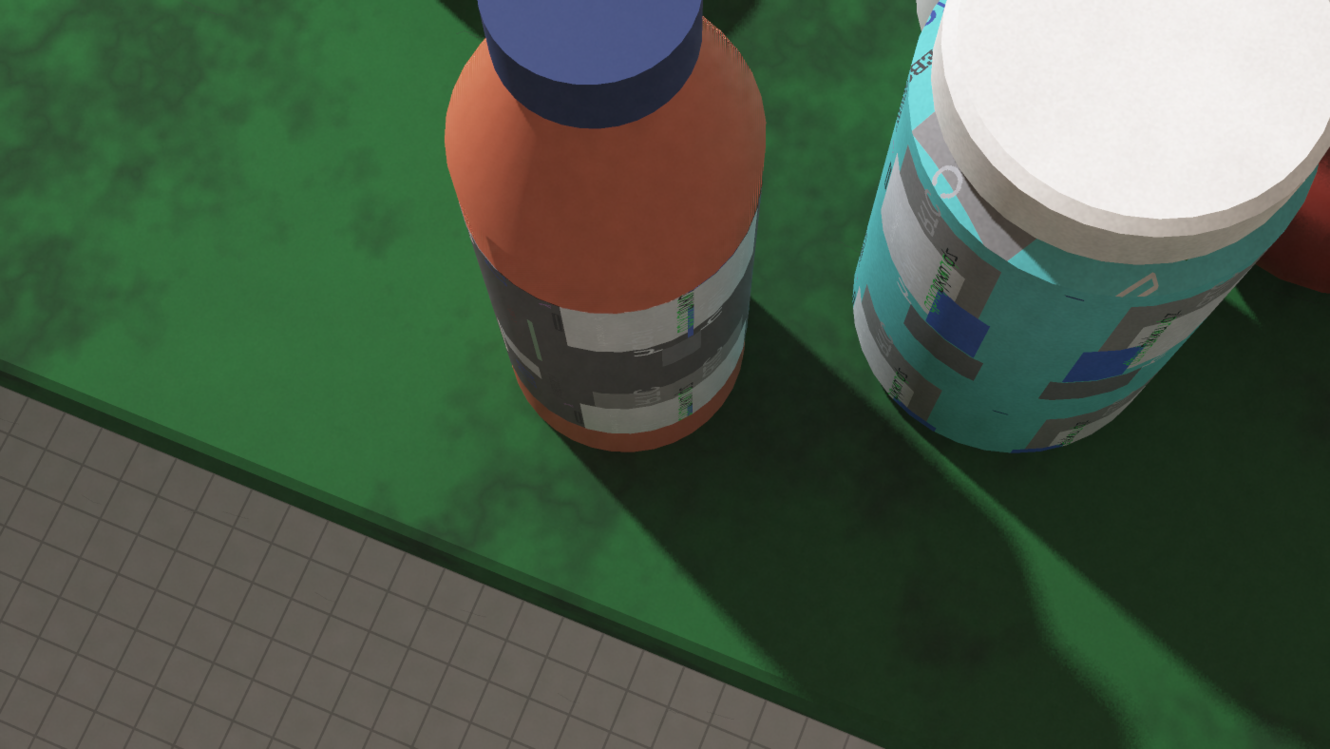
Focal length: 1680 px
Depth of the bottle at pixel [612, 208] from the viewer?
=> Maybe 245 millimetres.
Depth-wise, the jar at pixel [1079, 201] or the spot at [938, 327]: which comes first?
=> The jar at pixel [1079, 201] is closer.
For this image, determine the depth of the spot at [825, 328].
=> I'd estimate 363 millimetres.
